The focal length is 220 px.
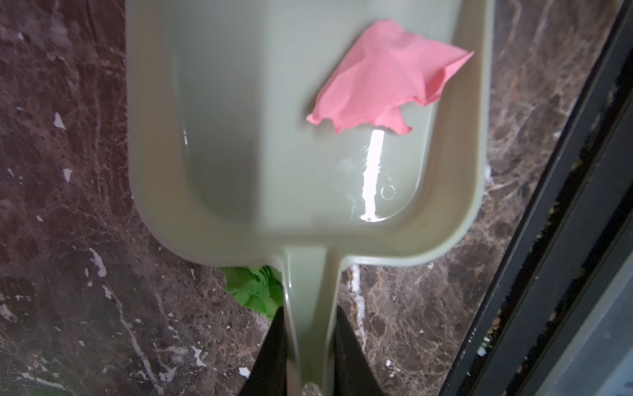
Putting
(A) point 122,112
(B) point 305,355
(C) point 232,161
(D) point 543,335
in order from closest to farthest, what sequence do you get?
(B) point 305,355 < (C) point 232,161 < (A) point 122,112 < (D) point 543,335

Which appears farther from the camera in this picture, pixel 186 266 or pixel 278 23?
pixel 186 266

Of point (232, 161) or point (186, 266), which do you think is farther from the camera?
point (186, 266)

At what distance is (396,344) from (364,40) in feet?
0.55

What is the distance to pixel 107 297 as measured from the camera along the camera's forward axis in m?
0.16

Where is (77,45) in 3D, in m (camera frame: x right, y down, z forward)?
(-0.115, -0.067, 0.109)

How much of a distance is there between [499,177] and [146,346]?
0.843 feet

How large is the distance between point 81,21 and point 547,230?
255 millimetres

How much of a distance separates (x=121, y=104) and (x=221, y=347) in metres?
0.16

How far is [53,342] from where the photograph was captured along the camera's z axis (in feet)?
0.58

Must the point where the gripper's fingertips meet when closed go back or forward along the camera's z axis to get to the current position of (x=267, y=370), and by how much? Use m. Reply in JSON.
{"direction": "back", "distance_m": 0.031}

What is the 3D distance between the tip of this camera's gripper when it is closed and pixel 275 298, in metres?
0.04

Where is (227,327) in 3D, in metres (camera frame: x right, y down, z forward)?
(-0.058, 0.090, 0.157)

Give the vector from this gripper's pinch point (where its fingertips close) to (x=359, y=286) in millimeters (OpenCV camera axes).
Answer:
(32, 4, 44)

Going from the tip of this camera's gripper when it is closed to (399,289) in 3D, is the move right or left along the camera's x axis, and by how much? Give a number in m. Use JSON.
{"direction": "right", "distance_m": 0.056}

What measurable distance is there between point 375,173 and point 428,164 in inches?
0.91

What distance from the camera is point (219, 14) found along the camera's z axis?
0.09 m

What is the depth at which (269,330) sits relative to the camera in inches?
3.11

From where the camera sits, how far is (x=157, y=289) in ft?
0.50

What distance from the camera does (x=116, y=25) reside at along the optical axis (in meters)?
0.10

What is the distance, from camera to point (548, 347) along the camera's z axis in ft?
0.46

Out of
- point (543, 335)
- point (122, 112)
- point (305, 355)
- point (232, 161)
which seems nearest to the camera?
point (305, 355)

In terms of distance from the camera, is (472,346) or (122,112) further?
(472,346)

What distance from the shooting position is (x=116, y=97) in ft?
0.38

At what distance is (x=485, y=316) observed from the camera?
0.453 ft

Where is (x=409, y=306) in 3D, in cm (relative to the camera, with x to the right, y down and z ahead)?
(6.3, 6.8, 14.0)

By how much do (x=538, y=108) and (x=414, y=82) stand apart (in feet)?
0.23
